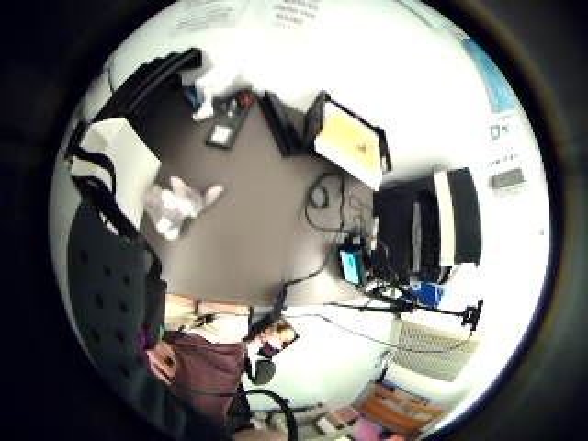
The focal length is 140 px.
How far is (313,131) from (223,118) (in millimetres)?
290

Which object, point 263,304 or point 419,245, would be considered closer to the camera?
point 263,304

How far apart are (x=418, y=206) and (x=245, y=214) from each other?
0.970 meters

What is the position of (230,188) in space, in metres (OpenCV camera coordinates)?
(-0.191, -0.068, 0.363)

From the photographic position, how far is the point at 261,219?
385mm

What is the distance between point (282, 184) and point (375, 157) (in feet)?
1.276

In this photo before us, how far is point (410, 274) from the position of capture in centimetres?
64.1

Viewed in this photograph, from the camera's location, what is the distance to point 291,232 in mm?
414

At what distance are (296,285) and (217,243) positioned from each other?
25.9 cm

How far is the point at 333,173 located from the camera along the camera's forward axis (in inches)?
19.82

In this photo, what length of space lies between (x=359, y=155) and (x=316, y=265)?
0.406m

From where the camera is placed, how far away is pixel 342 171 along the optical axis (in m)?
0.528

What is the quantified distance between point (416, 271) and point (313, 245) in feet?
2.398

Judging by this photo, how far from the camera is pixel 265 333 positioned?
81.0cm

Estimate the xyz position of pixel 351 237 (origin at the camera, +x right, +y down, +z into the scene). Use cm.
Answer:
(19.9, 9.6, 49.4)

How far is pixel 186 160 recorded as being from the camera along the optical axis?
0.318 metres

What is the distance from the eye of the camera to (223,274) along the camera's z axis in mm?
319

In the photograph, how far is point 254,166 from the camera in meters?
0.399

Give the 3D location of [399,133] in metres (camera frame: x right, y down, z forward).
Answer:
(0.471, -0.369, 0.491)

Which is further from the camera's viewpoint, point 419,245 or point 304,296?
point 419,245
